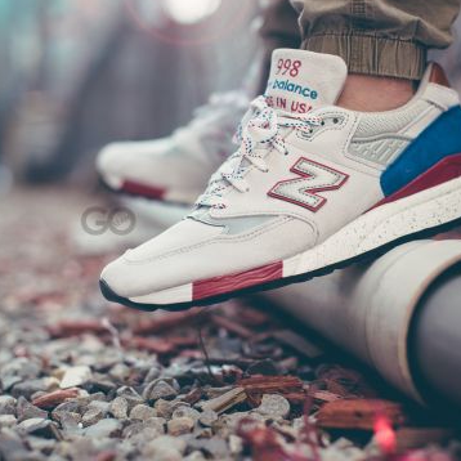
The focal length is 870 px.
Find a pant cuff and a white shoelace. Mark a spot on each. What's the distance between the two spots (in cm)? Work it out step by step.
Pant cuff: at (372, 53), depth ≈ 63.2 cm
White shoelace: at (254, 148), depth ≈ 63.4 cm
Gap in the image plane ≈ 11.0 cm
Depth gap = 63.4 - 63.2 = 0.2 cm
Distance = √(gap in the image plane² + depth gap²) = √(11.0² + 0.2²) = 11.0 cm
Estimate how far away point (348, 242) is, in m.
0.620
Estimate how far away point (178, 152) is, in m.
0.840
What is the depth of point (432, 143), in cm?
65.0
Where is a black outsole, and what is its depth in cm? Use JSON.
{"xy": [310, 273], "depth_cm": 61.4}
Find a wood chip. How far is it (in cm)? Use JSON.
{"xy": [358, 413], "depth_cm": 55.0}
